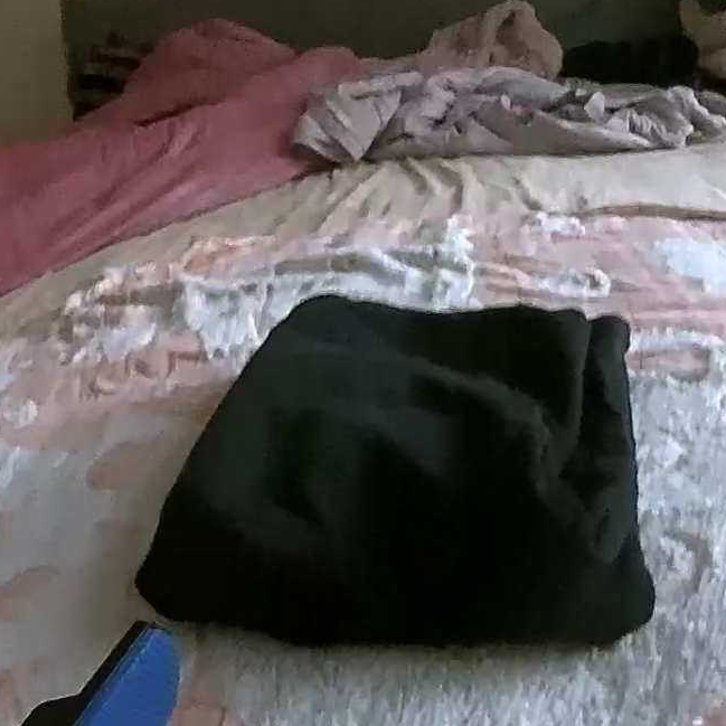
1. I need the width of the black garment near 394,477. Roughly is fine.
Approximately 19 centimetres
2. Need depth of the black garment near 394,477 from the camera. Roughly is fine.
Approximately 26 centimetres
